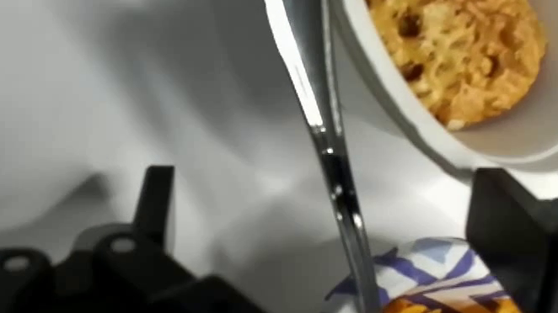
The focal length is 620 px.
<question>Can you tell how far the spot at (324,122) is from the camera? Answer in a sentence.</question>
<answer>I'd estimate 16.8 centimeters.</answer>
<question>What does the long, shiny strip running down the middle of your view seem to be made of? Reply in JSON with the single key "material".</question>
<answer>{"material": "metal or glossy plastic"}</answer>
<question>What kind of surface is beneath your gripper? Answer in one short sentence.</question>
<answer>It is a smooth, plain white or light grey surface with soft shadows on it.</answer>
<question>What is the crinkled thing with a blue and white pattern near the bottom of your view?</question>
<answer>A patterned wrapper or packet</answer>
